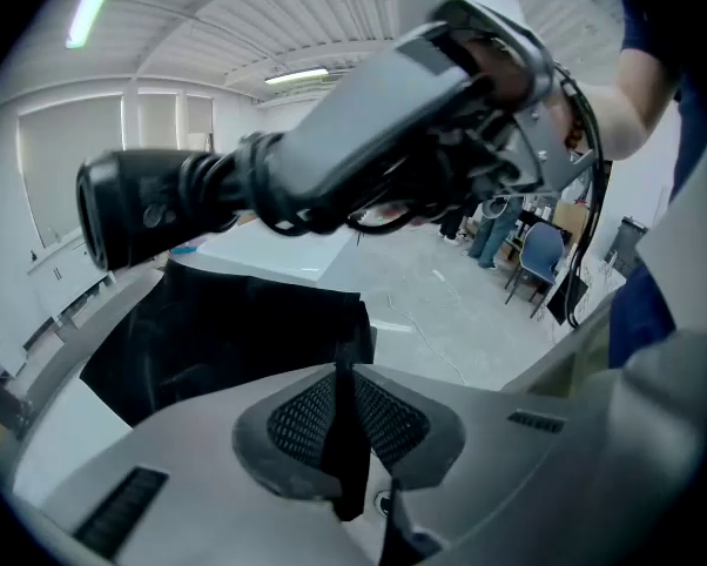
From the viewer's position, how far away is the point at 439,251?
8.288ft

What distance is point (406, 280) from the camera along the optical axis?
6.130 ft

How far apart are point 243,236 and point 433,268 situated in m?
2.04

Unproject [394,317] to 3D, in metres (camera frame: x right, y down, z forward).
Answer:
(0.333, 0.285, 1.424)

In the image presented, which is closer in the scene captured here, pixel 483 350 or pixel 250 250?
pixel 250 250

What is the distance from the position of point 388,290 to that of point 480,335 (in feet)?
3.04

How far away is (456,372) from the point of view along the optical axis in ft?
3.43

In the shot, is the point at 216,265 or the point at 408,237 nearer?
the point at 216,265

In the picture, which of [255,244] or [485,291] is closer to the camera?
[255,244]

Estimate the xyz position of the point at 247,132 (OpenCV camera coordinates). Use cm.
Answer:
(-249.6, -361.2, 302.0)

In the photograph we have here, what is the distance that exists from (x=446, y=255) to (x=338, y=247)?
7.222 feet

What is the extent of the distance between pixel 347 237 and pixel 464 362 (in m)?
1.19

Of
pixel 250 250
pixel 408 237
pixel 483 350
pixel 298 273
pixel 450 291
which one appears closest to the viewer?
pixel 298 273

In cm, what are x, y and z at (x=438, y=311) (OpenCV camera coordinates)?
(77.1, 26.1, 151.5)

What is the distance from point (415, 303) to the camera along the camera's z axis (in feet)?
5.19

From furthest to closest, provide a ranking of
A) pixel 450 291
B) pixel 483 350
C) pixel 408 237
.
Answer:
1. pixel 408 237
2. pixel 450 291
3. pixel 483 350

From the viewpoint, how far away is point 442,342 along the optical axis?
1253mm

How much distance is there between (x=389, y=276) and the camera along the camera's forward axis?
1893 millimetres

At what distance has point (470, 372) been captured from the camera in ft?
3.41

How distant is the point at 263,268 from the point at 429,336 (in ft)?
4.06

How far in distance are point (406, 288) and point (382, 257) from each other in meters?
0.62

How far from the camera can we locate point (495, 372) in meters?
1.02

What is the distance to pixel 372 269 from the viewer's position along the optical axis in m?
1.97
